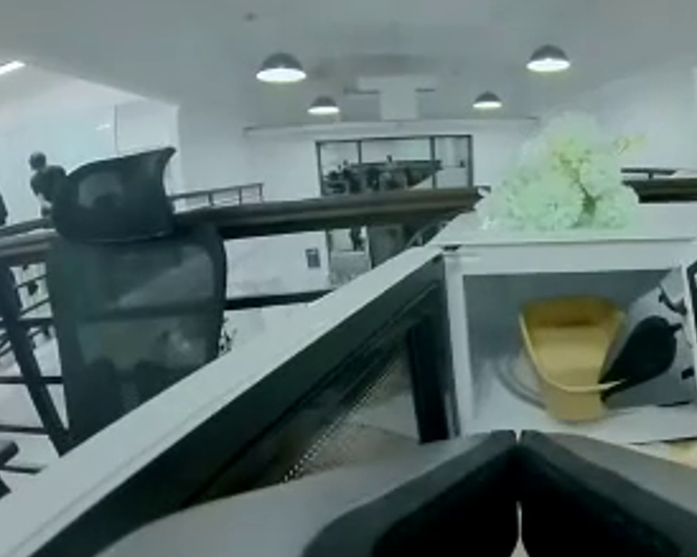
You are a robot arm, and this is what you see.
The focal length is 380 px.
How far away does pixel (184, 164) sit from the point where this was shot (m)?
5.58 m.
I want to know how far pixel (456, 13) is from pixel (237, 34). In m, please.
2.79 m.
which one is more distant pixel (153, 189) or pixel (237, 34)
Pixel (237, 34).
